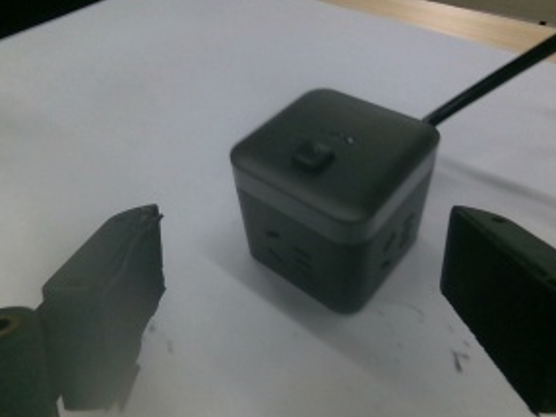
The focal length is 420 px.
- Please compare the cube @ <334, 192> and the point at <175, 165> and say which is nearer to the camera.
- The cube @ <334, 192>
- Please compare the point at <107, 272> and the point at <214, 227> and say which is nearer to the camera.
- The point at <107, 272>
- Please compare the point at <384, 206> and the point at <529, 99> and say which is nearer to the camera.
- The point at <384, 206>
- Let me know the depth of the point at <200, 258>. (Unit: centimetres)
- 19.2 centimetres
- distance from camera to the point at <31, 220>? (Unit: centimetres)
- 21.9 centimetres
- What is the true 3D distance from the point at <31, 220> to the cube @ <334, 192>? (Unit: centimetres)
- 17.2 centimetres
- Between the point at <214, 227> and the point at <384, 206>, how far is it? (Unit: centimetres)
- 9.7 centimetres
